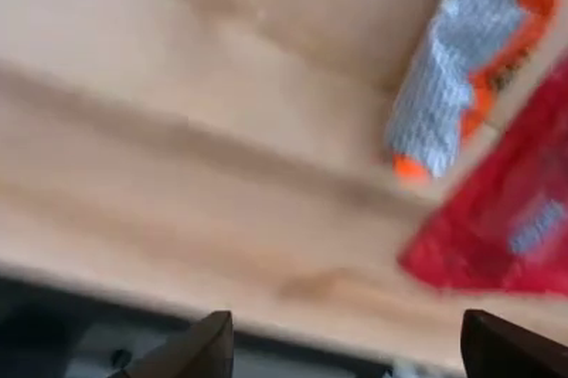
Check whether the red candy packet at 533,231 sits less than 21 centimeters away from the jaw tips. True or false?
True.
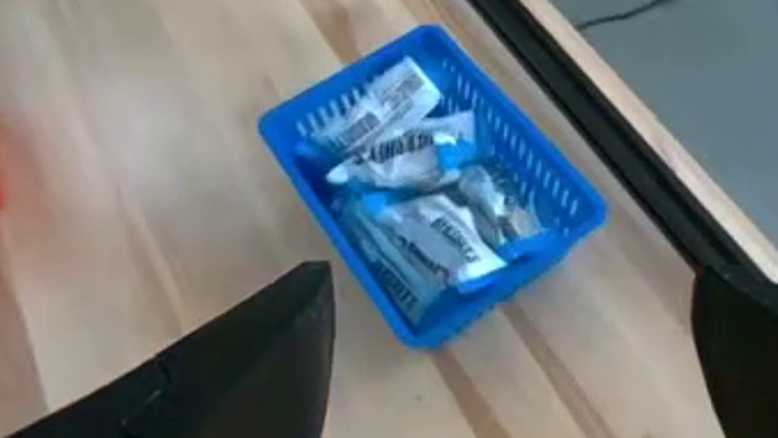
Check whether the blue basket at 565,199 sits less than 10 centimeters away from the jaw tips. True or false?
False.
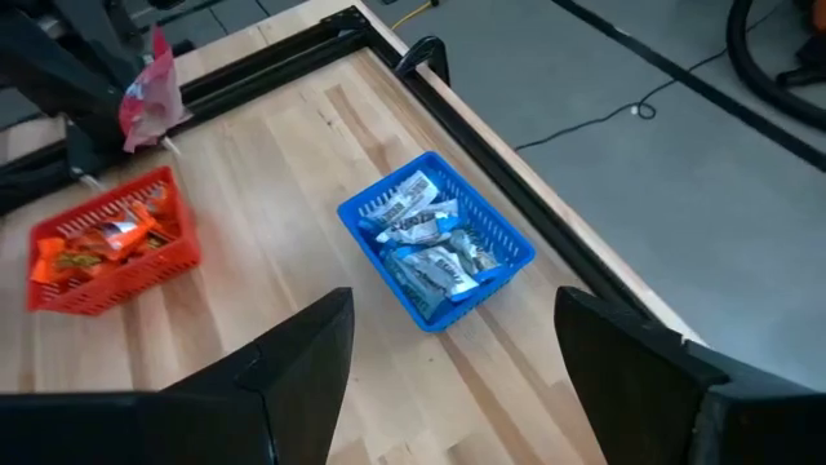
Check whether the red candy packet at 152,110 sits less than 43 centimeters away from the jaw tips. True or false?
True.
